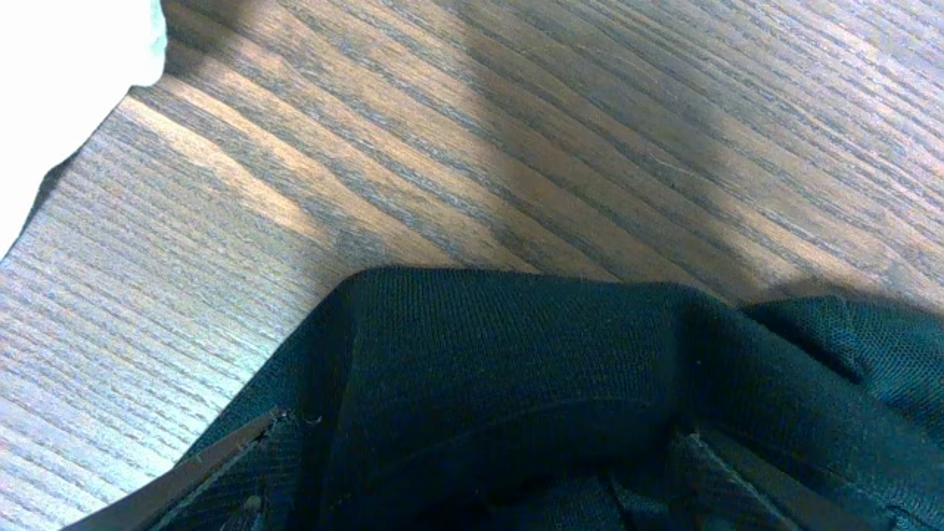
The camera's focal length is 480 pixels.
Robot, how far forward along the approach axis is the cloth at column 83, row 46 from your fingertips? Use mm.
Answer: Approximately 56mm.
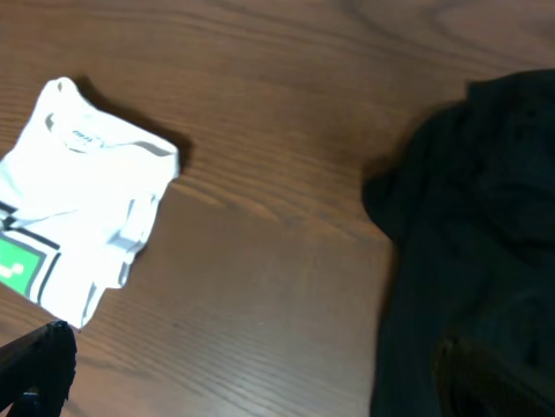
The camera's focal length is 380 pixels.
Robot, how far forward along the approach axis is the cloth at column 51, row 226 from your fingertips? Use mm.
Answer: Approximately 256mm.
